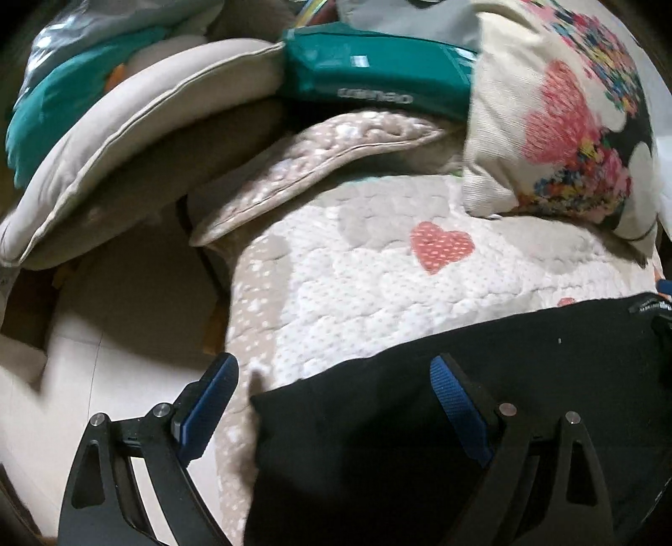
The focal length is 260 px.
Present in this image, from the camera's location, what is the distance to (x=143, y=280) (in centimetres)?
54.3

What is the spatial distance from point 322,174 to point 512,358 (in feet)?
0.55

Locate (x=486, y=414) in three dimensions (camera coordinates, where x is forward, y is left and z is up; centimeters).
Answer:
(6.5, -4.9, -4.3)

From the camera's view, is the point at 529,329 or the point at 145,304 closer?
the point at 529,329

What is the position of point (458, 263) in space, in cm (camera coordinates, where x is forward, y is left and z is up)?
(14.2, -7.4, 1.2)

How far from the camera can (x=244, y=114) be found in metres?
0.16

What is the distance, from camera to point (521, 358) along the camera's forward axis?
0.10m

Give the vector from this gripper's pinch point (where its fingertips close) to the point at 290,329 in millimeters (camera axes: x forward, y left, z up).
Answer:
(1, 23, 10)

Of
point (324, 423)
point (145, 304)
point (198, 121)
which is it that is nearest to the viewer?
point (324, 423)

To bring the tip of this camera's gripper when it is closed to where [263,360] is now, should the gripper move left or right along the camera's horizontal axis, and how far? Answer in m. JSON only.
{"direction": "left", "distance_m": 0.038}

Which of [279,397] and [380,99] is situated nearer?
[279,397]

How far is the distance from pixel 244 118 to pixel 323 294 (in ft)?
0.49

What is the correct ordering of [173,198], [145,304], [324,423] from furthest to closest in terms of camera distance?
[145,304] > [173,198] > [324,423]

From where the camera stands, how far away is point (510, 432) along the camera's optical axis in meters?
0.05

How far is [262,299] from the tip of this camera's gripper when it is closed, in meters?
0.05

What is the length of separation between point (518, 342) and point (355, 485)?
107 mm

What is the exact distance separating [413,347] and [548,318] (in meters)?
0.09

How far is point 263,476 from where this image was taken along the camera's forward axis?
0.312 feet

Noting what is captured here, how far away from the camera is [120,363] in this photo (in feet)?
1.39

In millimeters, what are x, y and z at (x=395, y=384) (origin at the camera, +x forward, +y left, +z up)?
(108, -27, -46)

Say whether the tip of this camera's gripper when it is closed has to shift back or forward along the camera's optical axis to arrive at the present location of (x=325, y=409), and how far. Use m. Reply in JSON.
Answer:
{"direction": "back", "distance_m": 0.024}

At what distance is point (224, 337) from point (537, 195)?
1.504 feet

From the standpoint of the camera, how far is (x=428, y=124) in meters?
0.18

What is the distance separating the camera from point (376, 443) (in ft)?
0.31

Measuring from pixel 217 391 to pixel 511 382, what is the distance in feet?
0.43

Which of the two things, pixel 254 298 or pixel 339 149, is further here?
pixel 339 149

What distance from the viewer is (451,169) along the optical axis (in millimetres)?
203
